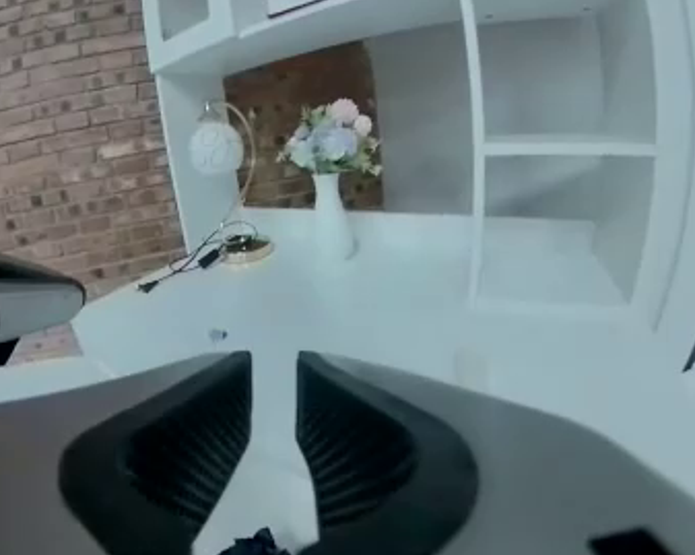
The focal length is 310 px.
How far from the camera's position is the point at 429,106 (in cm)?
96.9

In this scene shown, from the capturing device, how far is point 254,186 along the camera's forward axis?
41.07 inches

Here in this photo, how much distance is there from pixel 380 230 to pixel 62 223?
1.022m

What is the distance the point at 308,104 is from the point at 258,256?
0.649 metres

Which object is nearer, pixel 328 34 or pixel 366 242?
pixel 328 34

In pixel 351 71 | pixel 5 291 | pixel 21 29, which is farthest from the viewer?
pixel 351 71

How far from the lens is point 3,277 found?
135mm

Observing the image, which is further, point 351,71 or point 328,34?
point 351,71

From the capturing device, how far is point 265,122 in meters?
0.972

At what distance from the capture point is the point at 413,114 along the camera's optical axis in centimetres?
104.1

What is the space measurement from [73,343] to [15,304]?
118.3 centimetres

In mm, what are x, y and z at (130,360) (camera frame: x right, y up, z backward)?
(-328, -145, -419)

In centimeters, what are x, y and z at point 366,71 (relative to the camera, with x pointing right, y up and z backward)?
(10.5, 81.2, -108.3)

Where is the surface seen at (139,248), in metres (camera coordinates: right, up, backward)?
(-0.716, 0.075, -0.928)

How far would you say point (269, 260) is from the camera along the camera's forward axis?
749 millimetres

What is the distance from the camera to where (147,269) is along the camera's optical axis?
969 mm

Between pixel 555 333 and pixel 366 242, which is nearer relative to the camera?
pixel 555 333

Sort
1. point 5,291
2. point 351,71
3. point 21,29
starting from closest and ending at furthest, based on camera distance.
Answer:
point 5,291
point 21,29
point 351,71

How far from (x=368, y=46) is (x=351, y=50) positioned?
8.8cm

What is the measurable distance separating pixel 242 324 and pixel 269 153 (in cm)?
73.9

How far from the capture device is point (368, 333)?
48.7 cm

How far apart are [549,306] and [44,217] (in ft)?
4.443

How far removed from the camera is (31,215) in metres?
0.695
